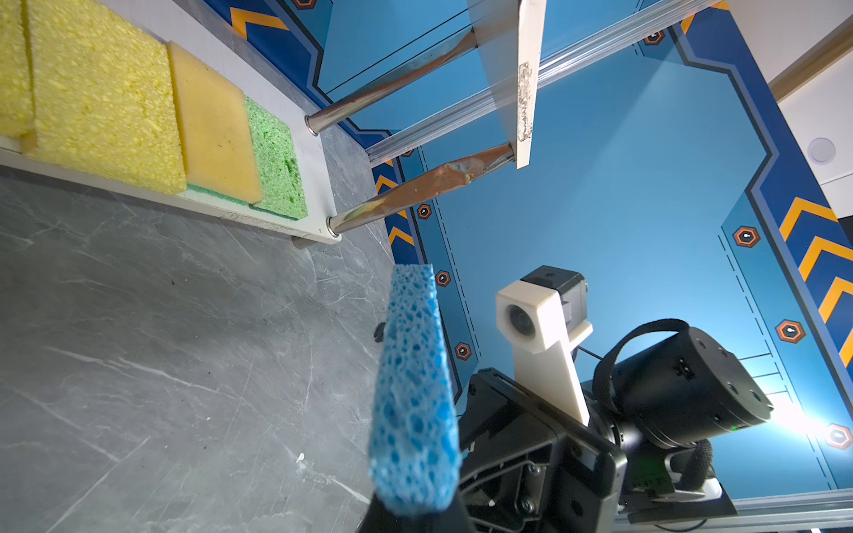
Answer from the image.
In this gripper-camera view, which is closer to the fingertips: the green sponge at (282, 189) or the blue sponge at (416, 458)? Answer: the blue sponge
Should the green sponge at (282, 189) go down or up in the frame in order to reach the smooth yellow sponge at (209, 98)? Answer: up
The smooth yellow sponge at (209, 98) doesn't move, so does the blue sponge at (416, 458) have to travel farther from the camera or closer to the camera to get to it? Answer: farther
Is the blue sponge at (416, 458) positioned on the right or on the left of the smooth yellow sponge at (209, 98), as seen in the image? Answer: right
